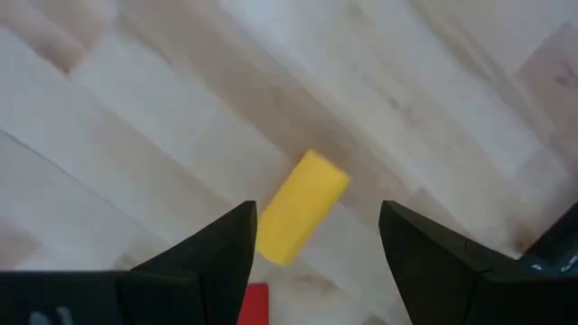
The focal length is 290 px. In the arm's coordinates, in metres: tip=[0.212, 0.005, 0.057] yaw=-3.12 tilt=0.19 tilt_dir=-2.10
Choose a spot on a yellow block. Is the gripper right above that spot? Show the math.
Yellow block: at (301, 207)
Going straight down, the gripper lands at: (304, 181)
Offset right in the image ≈ -0.001 m
Offset up in the image ≈ -0.014 m
Image right, in the arm's axes = (cos(yaw), sin(yaw)) = (cos(-3.12), sin(-3.12)) = (-1.000, -0.022)
Image up, in the arm's axes = (-sin(yaw), cos(yaw)) = (0.022, -1.000)
Move = offset right × image right + offset up × image up = -0.001 × (-1.000, -0.022) + (-0.014) × (0.022, -1.000) = (0.001, 0.014) m
New position = tip + move = (0.212, 0.005) + (0.001, 0.014) = (0.213, 0.019) m
Distance to move = √(0.001² + 0.014²) = 0.014 m
Lined up (within 0.02 m)? 0.014 < 0.02, so yes
